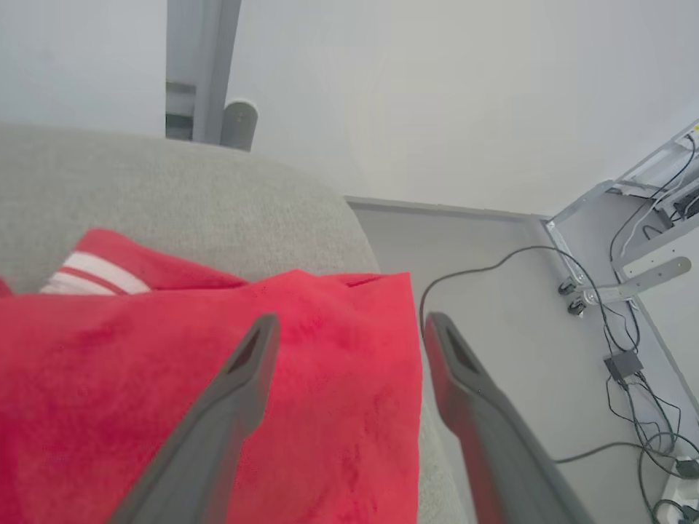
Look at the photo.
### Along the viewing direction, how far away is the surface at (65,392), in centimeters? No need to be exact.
13 cm

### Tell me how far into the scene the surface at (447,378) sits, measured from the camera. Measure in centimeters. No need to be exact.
8 cm

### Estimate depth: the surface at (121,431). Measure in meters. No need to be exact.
0.13 m

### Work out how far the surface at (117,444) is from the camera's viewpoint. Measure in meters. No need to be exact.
0.13 m

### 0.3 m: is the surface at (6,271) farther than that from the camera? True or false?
false

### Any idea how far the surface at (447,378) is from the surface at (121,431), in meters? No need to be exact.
0.12 m

